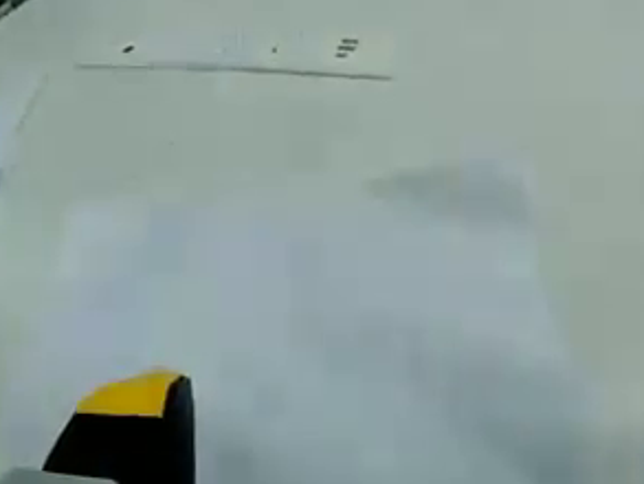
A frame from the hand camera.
1. Of the point at 106,324 and the point at 506,368, which lies nearer to the camera?
The point at 506,368.
2. Distance between the point at 106,324 and the point at 506,368 please
~153 mm.
3. Compared with the point at 423,75, is the point at 407,251 closer to the camera?
Yes.
4. From where this photo was taken, how far away is the point at 570,300?
~147 mm.
5. Checking: how far is the point at 423,75 from the point at 570,300?
~164 mm.
6. How far are the point at 526,309 and the point at 407,251 from each other?
~50 mm.
